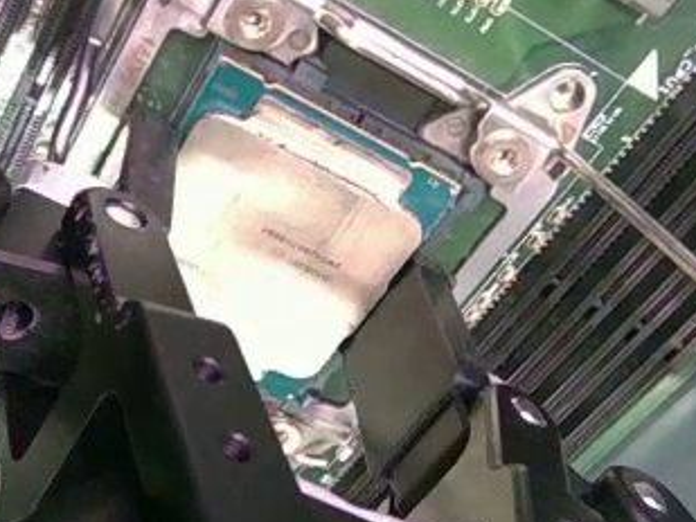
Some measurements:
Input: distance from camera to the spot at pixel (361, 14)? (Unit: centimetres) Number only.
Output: 13.9
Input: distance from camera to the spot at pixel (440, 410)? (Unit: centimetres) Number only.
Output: 12.6
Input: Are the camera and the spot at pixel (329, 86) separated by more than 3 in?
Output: Yes.
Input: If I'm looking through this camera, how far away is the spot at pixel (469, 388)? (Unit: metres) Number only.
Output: 0.126
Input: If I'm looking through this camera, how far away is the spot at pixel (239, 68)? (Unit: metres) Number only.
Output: 0.136
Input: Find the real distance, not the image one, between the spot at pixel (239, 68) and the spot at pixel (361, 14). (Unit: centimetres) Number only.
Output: 2.0
